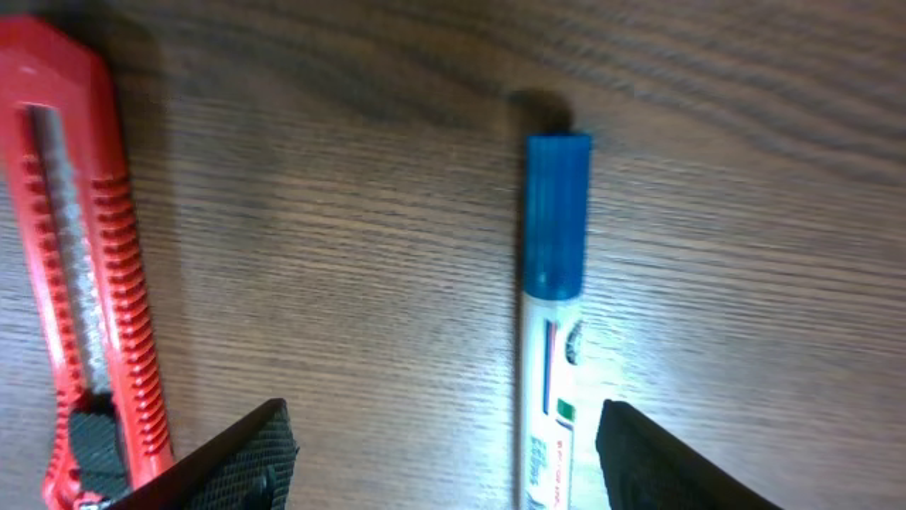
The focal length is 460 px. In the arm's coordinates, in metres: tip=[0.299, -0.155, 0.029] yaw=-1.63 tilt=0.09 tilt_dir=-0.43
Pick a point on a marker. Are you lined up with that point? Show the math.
Marker: pixel (558, 150)
Where the gripper would land: (444, 329)
Gap right in the image ~ 0.025 m
Gap up in the image ~ 0.052 m
Image right, in the arm's axes = (cos(yaw), sin(yaw)) = (cos(-1.63), sin(-1.63)) = (-0.059, -0.998)
Image up, in the arm's axes = (-sin(yaw), cos(yaw)) = (0.998, -0.059)
Move = gap right * image right + gap up * image up = 0.025 * (-0.059, -0.998) + 0.052 * (0.998, -0.059) = (0.050, -0.028) m
Target = tip + move = (0.299, -0.155) + (0.050, -0.028) = (0.349, -0.183) m
Distance to move = sqrt(0.050**2 + (-0.028)**2) = 0.057 m
Lined up (within 0.02 m)? 0.057 >= 0.02, so no
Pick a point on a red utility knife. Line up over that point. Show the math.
Red utility knife: pixel (61, 143)
Where the gripper would land: (444, 329)
Gap right in the image ~ -0.091 m
Gap up in the image ~ 0.052 m
Image right, in the arm's axes = (cos(yaw), sin(yaw)) = (cos(-1.63), sin(-1.63)) = (-0.059, -0.998)
Image up, in the arm's axes = (-sin(yaw), cos(yaw)) = (0.998, -0.059)
Move = gap right * image right + gap up * image up = -0.091 * (-0.059, -0.998) + 0.052 * (0.998, -0.059) = (0.057, 0.088) m
Target = tip + move = (0.299, -0.155) + (0.057, 0.088) = (0.356, -0.067) m
Distance to move = sqrt(0.057**2 + 0.088**2) = 0.105 m
Lined up to begin with (within 0.02 m)? 0.105 >= 0.02, so no
